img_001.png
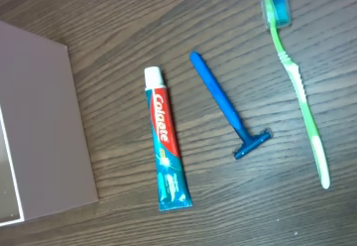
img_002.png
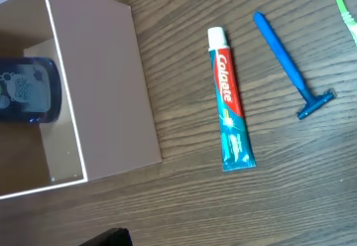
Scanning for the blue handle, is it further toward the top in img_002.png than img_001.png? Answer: yes
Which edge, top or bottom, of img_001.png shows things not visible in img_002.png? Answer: top
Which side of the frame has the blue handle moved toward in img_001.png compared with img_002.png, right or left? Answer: left
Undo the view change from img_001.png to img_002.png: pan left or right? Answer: right
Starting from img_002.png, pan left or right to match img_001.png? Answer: right
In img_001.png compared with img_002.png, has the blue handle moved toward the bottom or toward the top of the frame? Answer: toward the bottom
